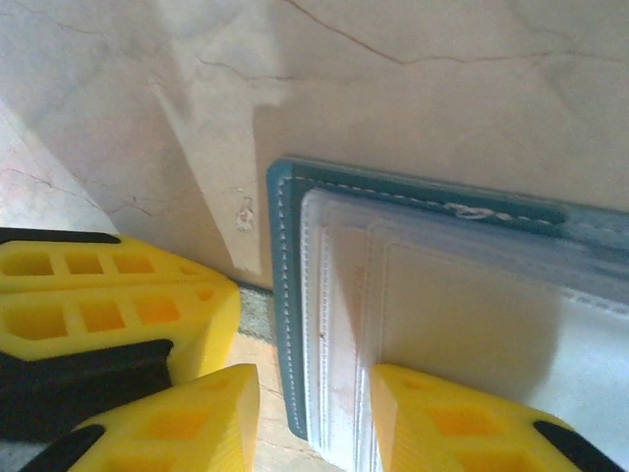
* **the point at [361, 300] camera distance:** 86 mm
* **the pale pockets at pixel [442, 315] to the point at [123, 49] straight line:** 95 mm
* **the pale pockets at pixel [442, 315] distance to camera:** 77 mm
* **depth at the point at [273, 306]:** 112 mm
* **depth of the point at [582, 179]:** 61 mm
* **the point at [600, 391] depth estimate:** 67 mm
